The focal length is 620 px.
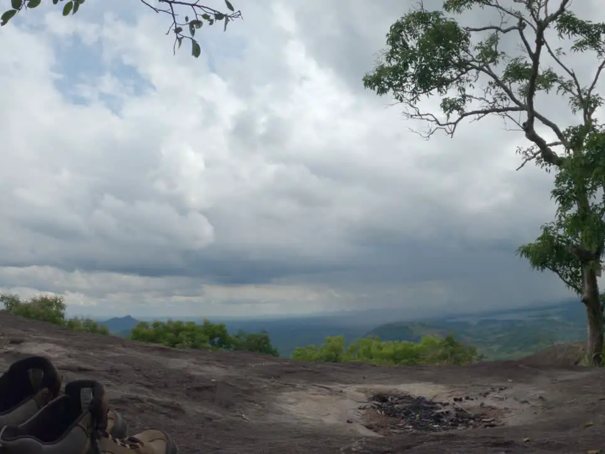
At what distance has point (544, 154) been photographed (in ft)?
38.1

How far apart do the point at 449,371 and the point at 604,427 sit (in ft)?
13.5

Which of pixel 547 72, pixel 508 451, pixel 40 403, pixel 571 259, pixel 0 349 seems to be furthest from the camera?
pixel 547 72

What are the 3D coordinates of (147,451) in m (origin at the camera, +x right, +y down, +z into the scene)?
(-0.78, 1.13, 3.17)

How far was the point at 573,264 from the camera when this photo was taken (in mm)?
10659

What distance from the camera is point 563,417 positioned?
576cm

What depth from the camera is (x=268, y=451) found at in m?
4.44

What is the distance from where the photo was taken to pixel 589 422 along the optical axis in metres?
5.21

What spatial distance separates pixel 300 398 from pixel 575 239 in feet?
19.0

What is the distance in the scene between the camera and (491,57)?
485 inches

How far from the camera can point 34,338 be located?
744cm

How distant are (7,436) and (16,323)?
6625mm

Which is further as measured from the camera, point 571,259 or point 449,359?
point 449,359

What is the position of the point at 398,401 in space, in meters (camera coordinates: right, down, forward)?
(1.11, 2.00, 7.15)

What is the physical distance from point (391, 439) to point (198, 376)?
3107mm

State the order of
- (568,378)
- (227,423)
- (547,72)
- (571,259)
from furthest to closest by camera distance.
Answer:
(547,72), (571,259), (568,378), (227,423)

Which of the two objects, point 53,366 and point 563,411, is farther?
point 563,411

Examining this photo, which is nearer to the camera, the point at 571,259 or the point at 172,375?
the point at 172,375

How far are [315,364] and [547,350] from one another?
6688 mm

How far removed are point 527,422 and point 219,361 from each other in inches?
167

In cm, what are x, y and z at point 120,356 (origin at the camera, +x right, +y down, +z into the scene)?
(-214, 153, 744)

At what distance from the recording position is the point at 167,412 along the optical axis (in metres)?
5.47

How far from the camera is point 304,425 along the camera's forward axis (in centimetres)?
591
